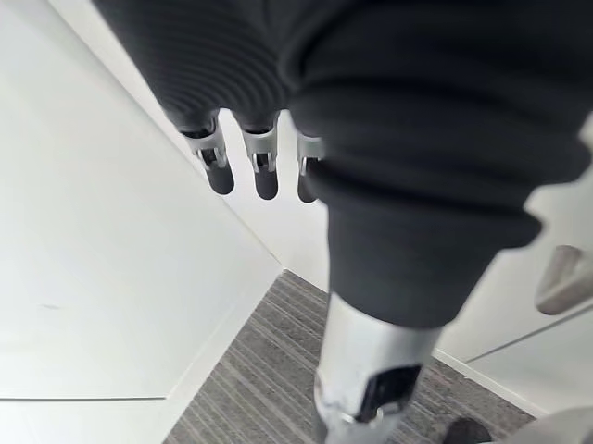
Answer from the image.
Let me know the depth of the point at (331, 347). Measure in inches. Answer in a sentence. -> The point at (331, 347) has a depth from the camera of 3.4 inches.
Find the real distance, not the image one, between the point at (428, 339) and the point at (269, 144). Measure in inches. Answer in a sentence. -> The straight-line distance between the point at (428, 339) and the point at (269, 144) is 4.7 inches.
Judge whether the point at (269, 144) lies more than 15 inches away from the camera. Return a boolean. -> False
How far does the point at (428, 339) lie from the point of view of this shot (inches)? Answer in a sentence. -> In this image, the depth of the point at (428, 339) is roughly 3.0 inches.
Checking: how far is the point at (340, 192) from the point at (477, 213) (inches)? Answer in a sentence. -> The 3D distance between the point at (340, 192) and the point at (477, 213) comes to 1.1 inches.
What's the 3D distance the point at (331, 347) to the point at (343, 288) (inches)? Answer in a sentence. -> Going straight from the point at (331, 347) to the point at (343, 288) covers 1.0 inches.
